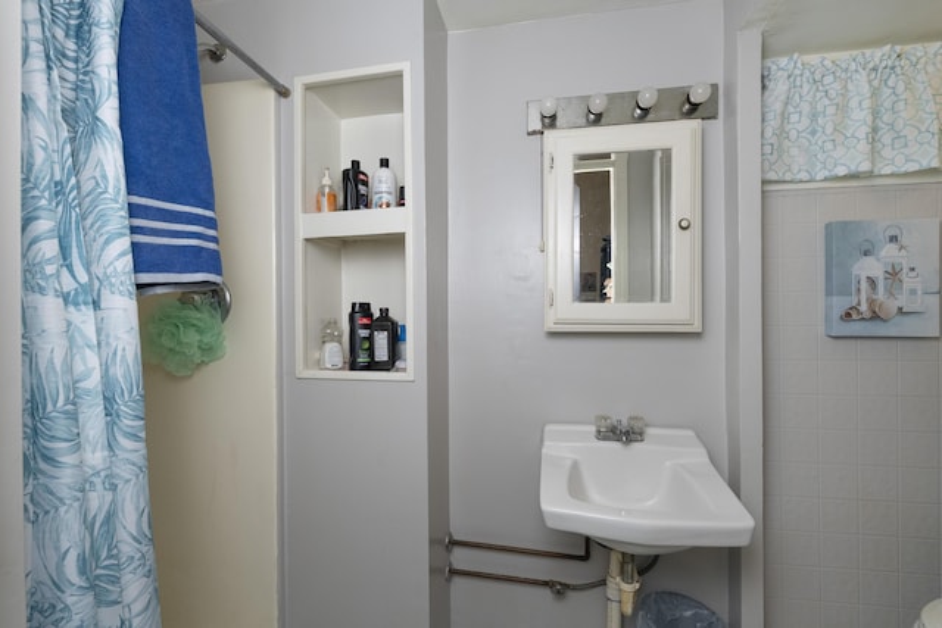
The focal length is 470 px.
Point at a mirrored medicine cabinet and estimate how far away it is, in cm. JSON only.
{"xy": [623, 228], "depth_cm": 135.0}
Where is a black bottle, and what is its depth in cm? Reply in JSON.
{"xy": [361, 336], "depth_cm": 134.5}
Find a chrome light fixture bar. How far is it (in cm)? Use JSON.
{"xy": [623, 108], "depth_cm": 135.6}
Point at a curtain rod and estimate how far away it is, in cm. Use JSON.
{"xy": [240, 53], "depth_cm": 114.0}
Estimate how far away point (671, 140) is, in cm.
131.7
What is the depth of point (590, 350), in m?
1.419
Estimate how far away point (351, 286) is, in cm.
149.7
